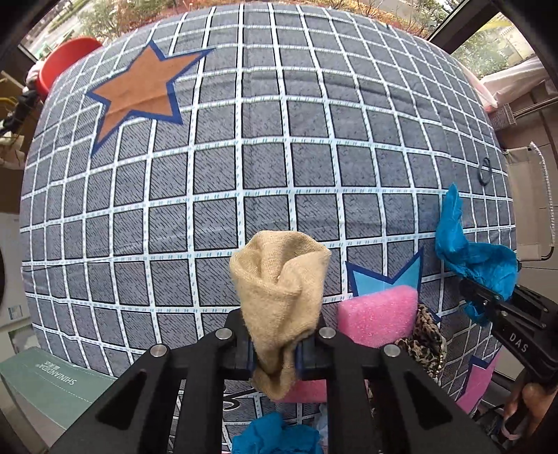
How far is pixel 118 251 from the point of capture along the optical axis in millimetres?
152

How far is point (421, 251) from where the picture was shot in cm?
18.3

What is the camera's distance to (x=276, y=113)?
177 millimetres

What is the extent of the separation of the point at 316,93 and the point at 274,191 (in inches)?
4.83

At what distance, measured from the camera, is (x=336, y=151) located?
0.593 feet

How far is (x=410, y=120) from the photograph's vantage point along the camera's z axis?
19.7 cm

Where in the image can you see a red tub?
[66,63]

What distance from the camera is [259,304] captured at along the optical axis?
0.073 m

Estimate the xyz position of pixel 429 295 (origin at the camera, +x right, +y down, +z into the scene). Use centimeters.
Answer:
(16.9, 6.2, 18.2)

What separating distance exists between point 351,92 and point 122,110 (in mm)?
254

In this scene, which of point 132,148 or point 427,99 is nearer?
point 132,148

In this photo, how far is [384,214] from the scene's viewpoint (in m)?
0.181

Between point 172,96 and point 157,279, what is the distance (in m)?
0.179

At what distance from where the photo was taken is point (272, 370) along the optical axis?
0.077 metres

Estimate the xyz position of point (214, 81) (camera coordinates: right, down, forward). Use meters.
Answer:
(-0.061, -0.161, 0.172)

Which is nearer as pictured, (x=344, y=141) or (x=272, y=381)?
(x=272, y=381)

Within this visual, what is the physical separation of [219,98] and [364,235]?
0.617ft

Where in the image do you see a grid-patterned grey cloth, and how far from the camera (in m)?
(265,140), 0.174 m

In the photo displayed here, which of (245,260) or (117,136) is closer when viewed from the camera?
(245,260)
